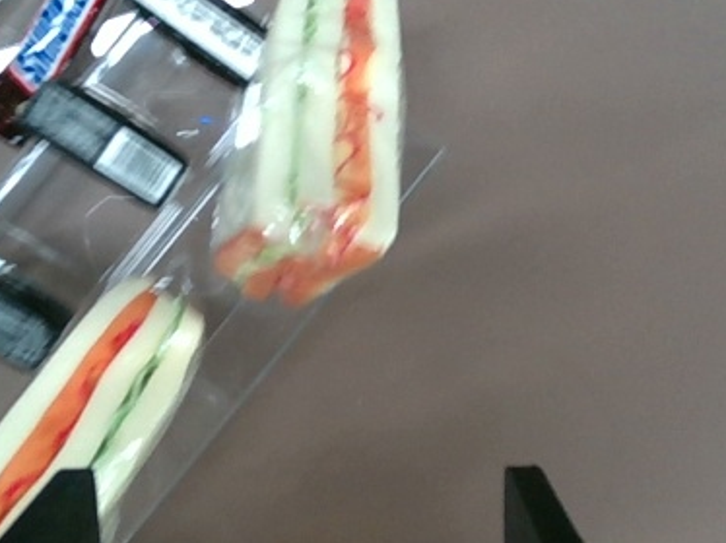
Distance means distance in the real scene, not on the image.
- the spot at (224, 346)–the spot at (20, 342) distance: 0.174 metres
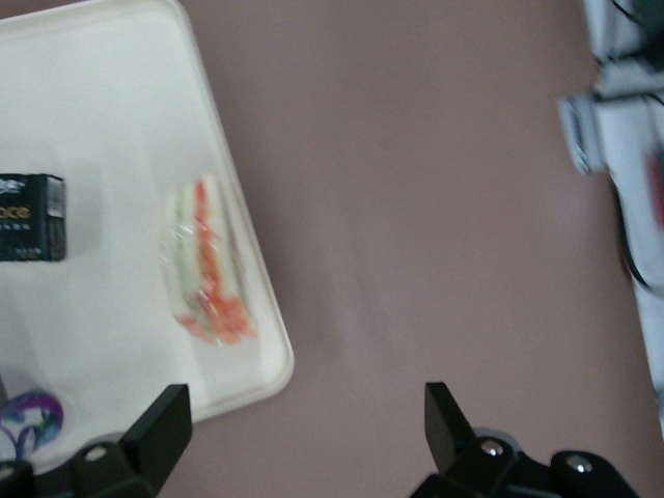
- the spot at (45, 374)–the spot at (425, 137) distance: 0.411 metres
